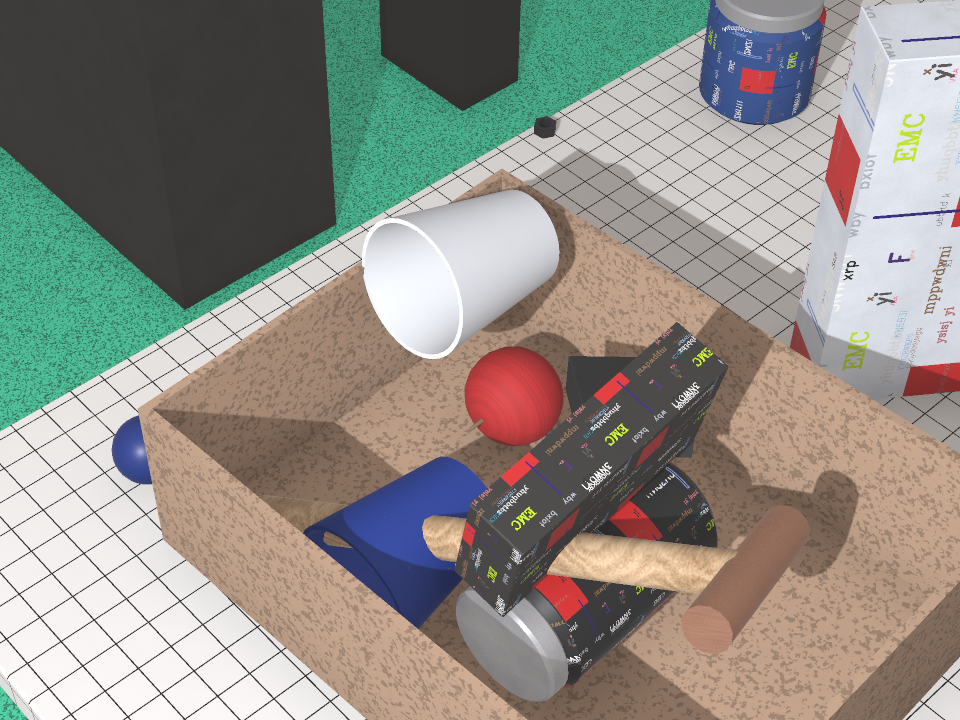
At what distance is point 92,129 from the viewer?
229.1 centimetres

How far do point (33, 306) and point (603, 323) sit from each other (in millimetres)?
1448

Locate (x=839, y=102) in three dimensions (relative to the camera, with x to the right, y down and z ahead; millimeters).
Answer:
(290, -207, 1357)

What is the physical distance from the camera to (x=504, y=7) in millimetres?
2612

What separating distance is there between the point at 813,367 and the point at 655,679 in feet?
0.666

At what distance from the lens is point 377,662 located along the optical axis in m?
0.897

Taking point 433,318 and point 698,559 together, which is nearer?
point 698,559

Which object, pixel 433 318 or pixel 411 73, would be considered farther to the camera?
pixel 411 73

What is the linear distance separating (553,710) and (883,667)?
7.81 inches

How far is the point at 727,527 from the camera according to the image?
104.9cm

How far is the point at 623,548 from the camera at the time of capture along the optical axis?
0.884 meters

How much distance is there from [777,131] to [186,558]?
0.594 metres

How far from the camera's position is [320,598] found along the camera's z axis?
2.977ft

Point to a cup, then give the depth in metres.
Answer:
[478, 259], 0.991 metres

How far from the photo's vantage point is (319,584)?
0.898 m

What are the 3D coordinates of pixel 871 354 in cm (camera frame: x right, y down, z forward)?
(25.5, -0.4, 109.6)

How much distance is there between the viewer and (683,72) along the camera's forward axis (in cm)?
138.2

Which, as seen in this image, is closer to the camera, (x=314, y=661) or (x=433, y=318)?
(x=314, y=661)
